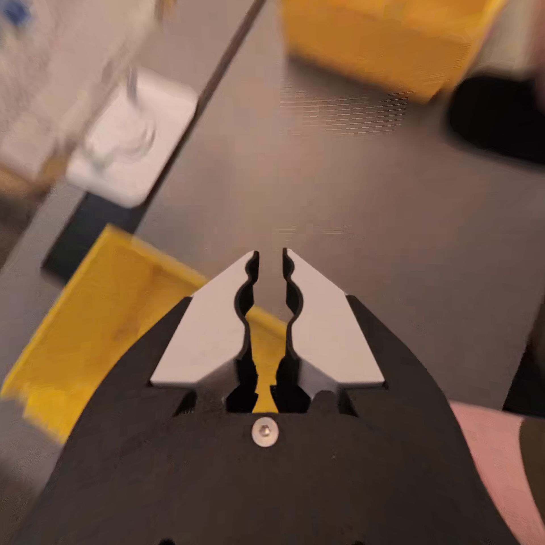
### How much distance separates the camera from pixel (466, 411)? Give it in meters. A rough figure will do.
0.24 meters

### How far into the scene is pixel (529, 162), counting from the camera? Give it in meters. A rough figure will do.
0.33 meters

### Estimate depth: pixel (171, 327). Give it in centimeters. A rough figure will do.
8 centimeters

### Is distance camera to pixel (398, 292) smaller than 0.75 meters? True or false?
true

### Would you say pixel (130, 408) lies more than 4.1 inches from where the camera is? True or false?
false

